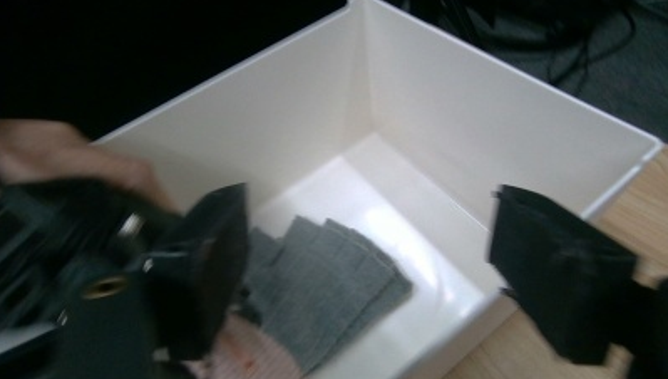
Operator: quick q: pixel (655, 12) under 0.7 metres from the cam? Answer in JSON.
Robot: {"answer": false}
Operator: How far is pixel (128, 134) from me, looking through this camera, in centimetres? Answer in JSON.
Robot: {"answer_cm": 22.8}
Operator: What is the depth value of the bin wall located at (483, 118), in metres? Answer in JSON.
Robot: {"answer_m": 0.244}
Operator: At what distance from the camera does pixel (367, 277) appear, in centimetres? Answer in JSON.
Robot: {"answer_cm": 27.1}
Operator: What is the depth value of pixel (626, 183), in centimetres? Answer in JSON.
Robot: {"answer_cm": 15.7}
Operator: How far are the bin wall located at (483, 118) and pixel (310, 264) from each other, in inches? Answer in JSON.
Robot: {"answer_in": 6.4}
